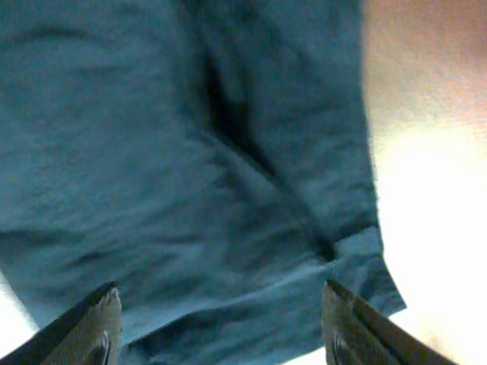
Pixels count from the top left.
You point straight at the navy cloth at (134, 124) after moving 5.1 cm left and 1.7 cm up.
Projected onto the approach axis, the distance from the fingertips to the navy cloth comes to 11.7 cm.
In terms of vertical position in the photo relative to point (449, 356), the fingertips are further up.
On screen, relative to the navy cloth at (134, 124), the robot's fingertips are lower.
